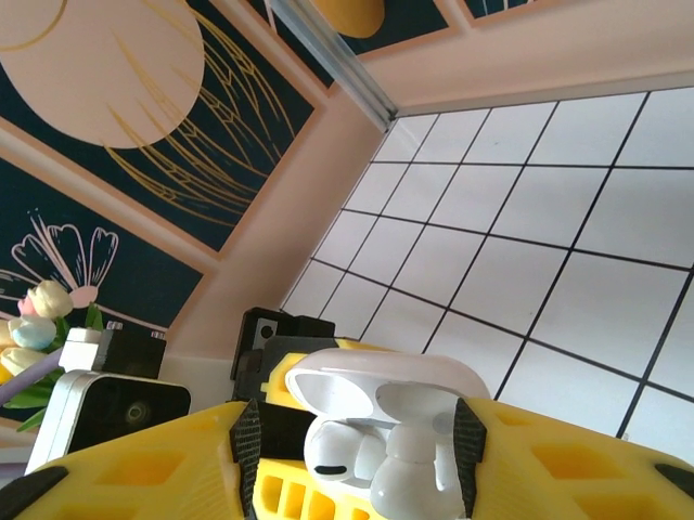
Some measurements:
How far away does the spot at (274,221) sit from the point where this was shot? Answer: Close to 76.0 centimetres.
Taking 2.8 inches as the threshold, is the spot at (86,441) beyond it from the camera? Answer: yes
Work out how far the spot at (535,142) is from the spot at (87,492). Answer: approx 56.6 centimetres
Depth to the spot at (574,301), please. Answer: 39.3 centimetres, roughly.
